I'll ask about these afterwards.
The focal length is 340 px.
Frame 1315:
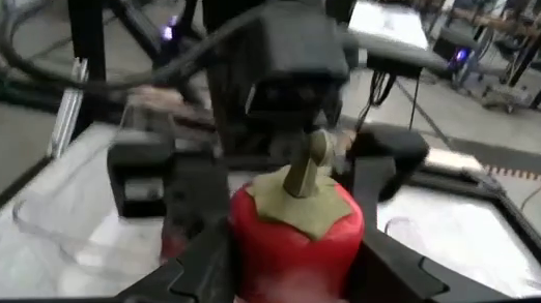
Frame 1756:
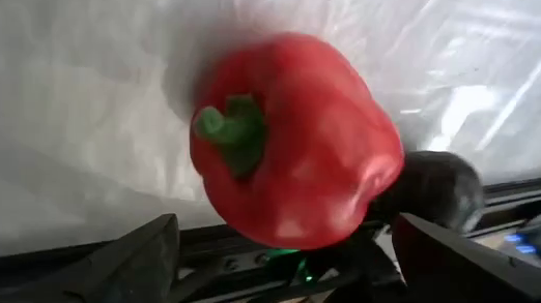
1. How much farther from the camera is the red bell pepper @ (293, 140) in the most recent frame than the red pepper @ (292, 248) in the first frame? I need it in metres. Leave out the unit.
0.036
